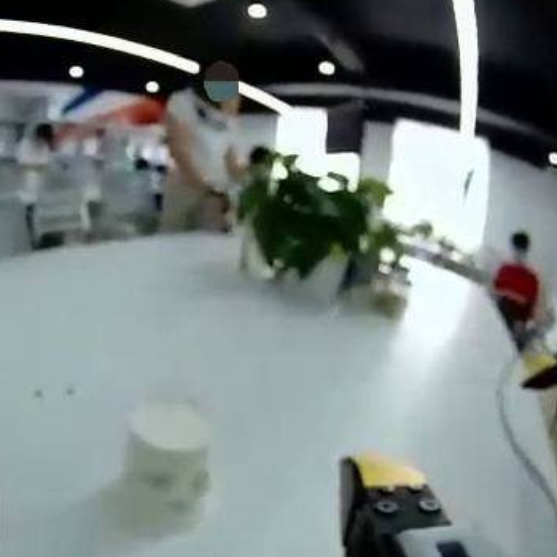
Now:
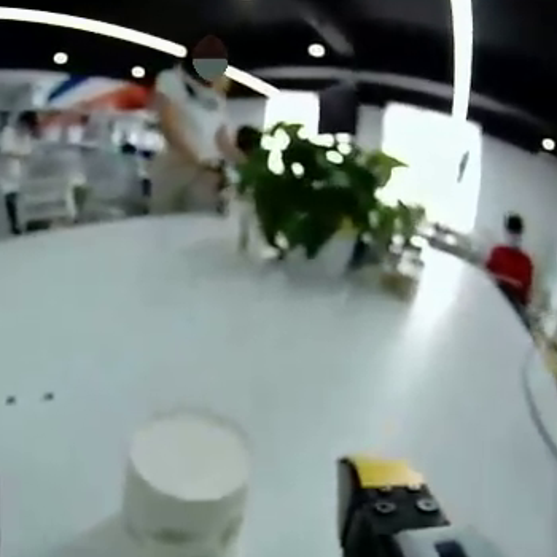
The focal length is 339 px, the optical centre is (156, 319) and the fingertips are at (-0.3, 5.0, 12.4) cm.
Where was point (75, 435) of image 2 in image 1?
[82, 426]
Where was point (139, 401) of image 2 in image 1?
[144, 398]
